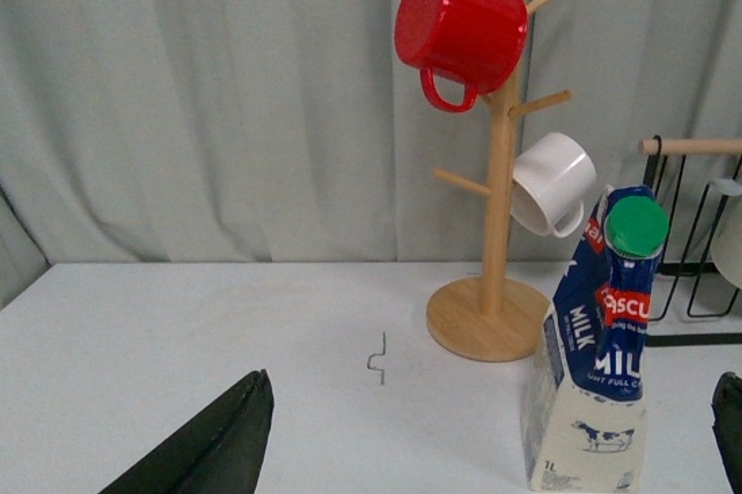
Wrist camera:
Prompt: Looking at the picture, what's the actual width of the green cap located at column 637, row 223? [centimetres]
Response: 3.0 centimetres, roughly.

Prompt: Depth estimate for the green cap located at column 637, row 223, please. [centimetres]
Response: Close to 27.1 centimetres.

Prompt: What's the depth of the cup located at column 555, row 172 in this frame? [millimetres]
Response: Somewhere near 451 millimetres.

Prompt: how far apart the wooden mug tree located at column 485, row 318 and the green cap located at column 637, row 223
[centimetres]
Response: About 25.8 centimetres apart.

